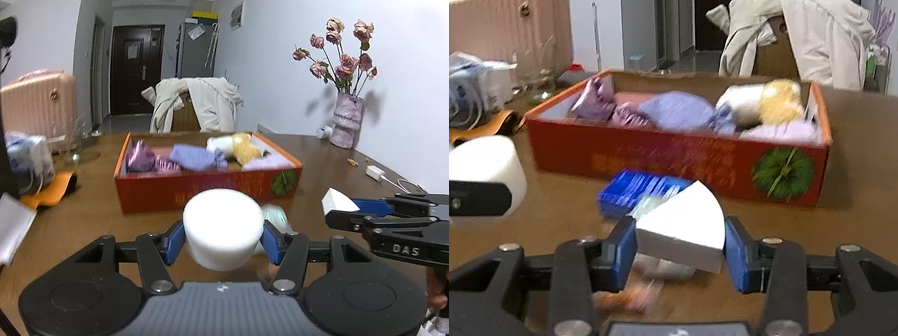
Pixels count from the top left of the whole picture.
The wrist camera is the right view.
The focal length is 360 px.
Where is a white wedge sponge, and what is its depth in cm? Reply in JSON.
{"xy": [686, 233], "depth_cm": 14.1}
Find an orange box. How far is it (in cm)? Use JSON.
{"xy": [679, 154], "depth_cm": 34.0}
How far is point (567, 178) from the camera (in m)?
0.39
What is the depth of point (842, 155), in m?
0.43
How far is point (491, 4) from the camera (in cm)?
65.1
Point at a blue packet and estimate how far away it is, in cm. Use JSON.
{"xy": [638, 188], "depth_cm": 32.5}
